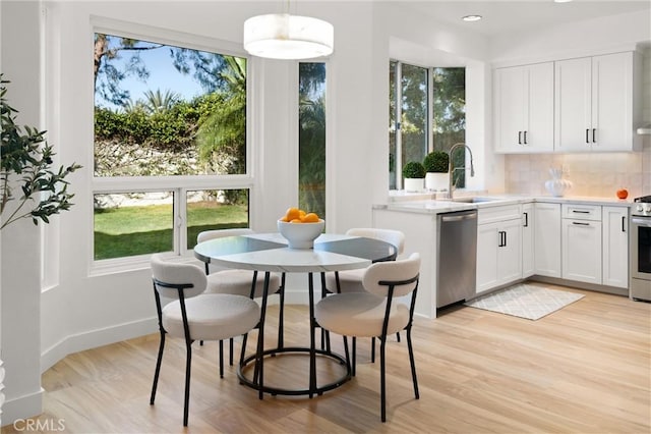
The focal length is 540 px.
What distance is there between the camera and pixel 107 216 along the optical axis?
13.0 feet

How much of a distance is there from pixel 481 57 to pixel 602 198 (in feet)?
6.58

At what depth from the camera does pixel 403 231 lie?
15.4 ft

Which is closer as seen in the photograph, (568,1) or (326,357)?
(326,357)

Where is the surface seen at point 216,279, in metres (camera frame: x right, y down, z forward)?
(-0.70, 0.40, 3.46)

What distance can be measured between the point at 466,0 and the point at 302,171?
2.13 m

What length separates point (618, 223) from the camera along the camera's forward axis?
5172 millimetres

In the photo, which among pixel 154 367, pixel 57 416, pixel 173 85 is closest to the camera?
pixel 57 416

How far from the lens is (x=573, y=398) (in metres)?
2.96

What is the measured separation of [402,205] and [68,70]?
110 inches

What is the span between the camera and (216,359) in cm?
354

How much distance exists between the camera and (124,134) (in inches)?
159

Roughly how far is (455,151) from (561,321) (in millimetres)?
2651

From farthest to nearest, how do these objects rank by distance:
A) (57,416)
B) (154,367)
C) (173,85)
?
(173,85), (154,367), (57,416)

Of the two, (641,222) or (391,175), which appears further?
(391,175)

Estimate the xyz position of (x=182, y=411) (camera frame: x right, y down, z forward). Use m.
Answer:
(-0.73, 0.99, 2.77)

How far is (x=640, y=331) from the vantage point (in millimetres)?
4152

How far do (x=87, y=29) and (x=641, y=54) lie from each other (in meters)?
5.09

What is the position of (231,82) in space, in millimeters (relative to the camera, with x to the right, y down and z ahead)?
(-808, -1158, 4641)

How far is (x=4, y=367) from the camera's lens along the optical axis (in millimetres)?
2637

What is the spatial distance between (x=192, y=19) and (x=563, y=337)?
145 inches

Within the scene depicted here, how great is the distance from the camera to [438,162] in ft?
17.8
